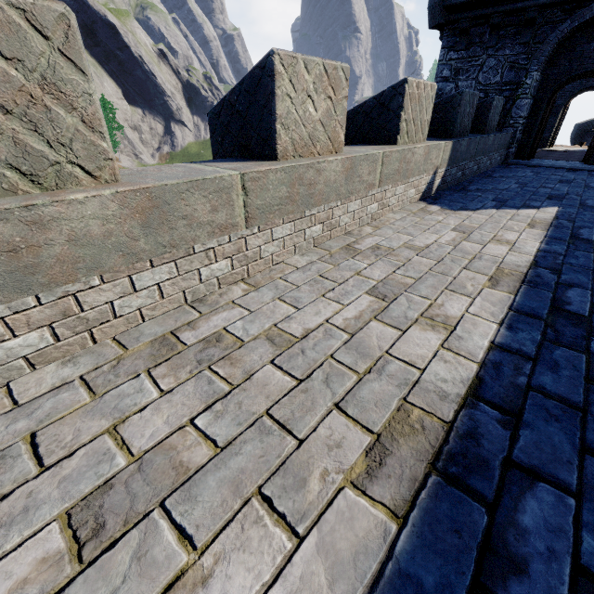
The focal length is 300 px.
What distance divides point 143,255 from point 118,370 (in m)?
0.86

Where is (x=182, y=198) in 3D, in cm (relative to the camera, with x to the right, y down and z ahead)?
(-91, -78, 235)

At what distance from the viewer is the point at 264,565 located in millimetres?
1147

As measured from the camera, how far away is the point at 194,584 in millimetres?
1105

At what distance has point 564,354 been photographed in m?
2.17

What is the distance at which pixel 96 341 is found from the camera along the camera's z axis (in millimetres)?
2238

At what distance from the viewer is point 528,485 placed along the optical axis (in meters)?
1.41

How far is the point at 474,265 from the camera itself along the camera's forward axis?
3.46m

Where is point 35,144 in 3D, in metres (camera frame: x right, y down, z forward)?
(-1.60, -0.94, 1.82)

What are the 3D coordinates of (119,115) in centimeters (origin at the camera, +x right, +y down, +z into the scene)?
(-4032, -4116, 6738)

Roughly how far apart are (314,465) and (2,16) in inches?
111

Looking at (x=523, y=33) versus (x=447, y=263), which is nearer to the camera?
(x=447, y=263)

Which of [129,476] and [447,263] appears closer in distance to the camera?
[129,476]

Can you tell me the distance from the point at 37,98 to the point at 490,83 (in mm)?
14269

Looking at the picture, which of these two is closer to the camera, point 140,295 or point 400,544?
point 400,544

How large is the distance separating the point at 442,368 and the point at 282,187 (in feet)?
7.47

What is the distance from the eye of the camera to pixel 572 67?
1021 centimetres

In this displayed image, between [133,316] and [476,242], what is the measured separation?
4.32 m

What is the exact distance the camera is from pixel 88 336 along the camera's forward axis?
219cm

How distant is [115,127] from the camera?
58.9 metres

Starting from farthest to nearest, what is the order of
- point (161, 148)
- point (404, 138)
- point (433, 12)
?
point (161, 148), point (433, 12), point (404, 138)

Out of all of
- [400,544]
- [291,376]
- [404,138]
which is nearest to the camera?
[400,544]

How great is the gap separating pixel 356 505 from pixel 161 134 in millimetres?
94617
